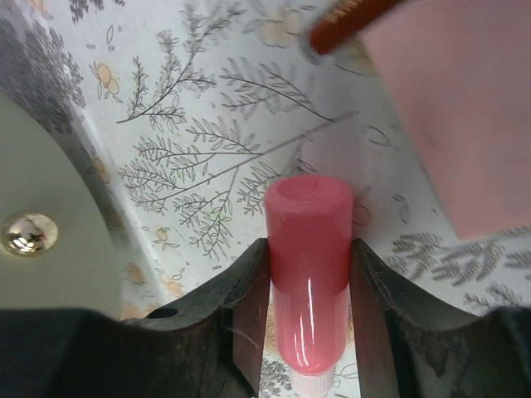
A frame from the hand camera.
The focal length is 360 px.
Measured at the fingertips, my distance to the glossy pink tube at (308,274) is 2.0cm.
The left-right offset of the pink square compact at (498,116) with respect to the end effector is 5.2cm right.
